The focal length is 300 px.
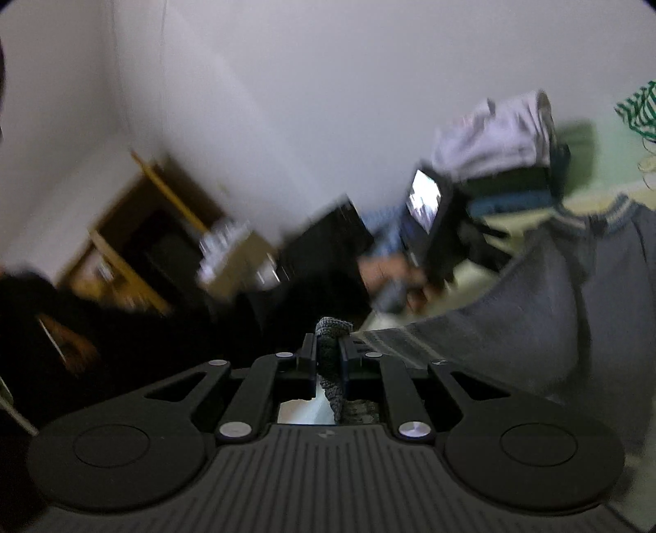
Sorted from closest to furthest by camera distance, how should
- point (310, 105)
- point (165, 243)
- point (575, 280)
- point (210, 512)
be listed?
point (210, 512) → point (575, 280) → point (310, 105) → point (165, 243)

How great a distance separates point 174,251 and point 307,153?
201.4 cm

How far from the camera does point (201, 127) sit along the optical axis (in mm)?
1288

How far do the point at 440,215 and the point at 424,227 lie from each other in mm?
30

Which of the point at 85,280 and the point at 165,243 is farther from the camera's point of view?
the point at 165,243

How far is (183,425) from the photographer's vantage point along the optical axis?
0.055 m

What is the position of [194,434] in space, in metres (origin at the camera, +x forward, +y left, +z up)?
(0.052, 0.028, -0.035)

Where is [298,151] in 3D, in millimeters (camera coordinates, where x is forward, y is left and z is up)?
(1043, 106, 415)

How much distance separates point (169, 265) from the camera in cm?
250.0

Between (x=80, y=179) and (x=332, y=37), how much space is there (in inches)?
101.00

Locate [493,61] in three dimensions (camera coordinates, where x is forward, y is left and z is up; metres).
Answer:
(0.436, -0.330, 0.408)

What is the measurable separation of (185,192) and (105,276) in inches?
35.75

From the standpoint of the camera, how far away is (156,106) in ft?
4.546

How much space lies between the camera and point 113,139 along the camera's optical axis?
2.076m

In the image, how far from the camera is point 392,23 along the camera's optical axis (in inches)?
19.40

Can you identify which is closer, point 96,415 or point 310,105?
point 96,415

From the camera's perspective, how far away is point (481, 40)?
41.6 cm

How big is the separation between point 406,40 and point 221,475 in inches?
28.83

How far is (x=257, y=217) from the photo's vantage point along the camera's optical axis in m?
1.719

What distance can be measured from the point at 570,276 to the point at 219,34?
1.118 meters

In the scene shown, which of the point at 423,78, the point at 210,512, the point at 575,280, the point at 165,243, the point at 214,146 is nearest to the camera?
the point at 210,512

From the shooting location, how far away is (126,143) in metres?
2.178

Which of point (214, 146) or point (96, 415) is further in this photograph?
point (214, 146)
